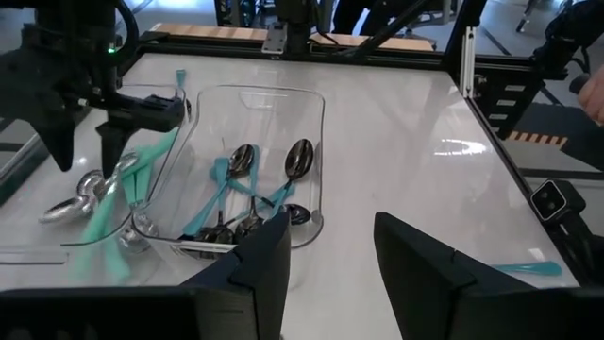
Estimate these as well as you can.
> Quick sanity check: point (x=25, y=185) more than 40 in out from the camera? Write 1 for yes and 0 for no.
0
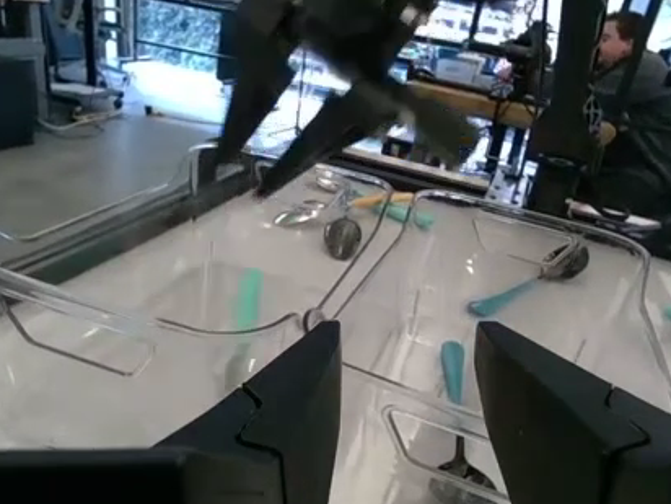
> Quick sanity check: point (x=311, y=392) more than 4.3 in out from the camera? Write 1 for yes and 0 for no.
0
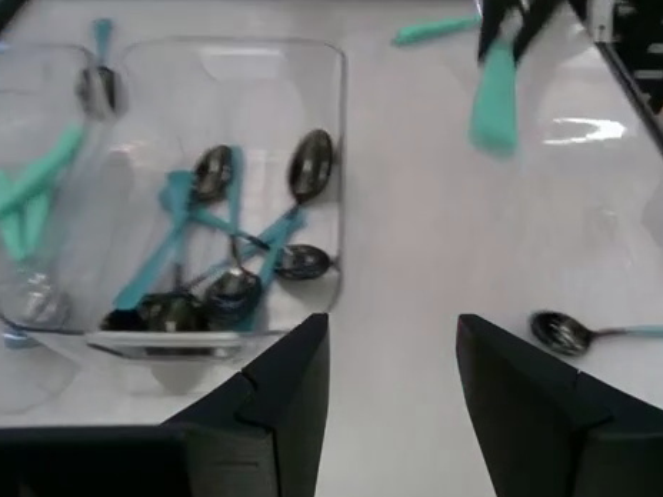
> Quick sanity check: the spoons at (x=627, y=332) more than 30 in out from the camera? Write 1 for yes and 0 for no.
0
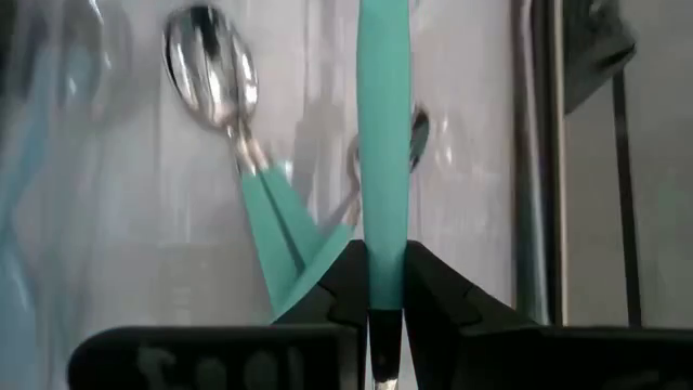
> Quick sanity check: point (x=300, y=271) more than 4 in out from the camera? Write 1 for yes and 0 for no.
1
